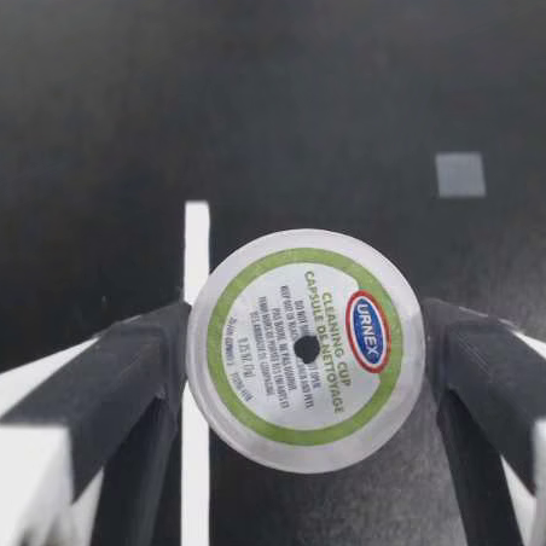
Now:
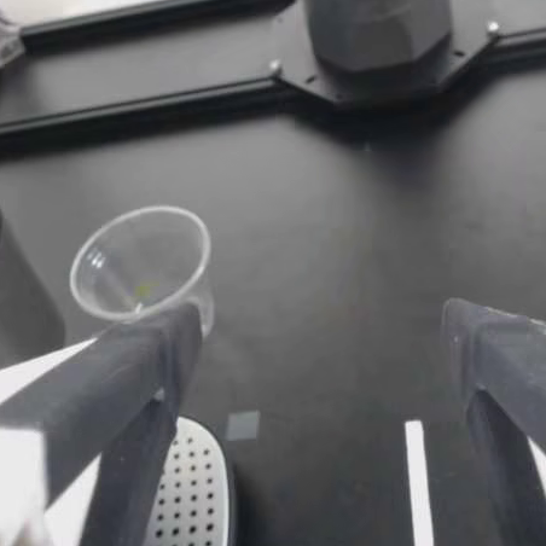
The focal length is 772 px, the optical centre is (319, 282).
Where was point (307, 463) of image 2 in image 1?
[22, 253]
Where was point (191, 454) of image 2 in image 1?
out of view
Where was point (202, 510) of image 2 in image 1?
out of view
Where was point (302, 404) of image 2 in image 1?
[21, 156]
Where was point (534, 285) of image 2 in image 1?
[401, 8]
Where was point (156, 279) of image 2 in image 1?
out of view
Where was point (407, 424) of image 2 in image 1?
[186, 205]
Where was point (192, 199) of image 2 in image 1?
out of view
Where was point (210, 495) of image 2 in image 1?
out of view
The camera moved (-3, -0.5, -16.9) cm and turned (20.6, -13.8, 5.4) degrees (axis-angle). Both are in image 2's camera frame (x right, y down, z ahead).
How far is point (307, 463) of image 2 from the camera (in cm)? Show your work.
Same point in image 1: (22, 253)
Lens distortion: small
Without the rotation = (22, 253) rotated by (-20.6, 13.8, -5.4) degrees = (224, 553)
Shift in y = 553 - 463 = 90 px
Pixels from centre = 553 - 282 = 271 px
Depth = (focal length * move down - pixels from centre * move ahead) / shift = (772 * (-0.5) - 271 * (-16.9)) / 90 = (-386 - (-4579.9)) / 90 = 4193.9 / 90 = 46.6 cm
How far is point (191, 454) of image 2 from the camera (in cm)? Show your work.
Same point in image 1: out of view, so can't triangulate
Depth by eye: about 45.0 cm
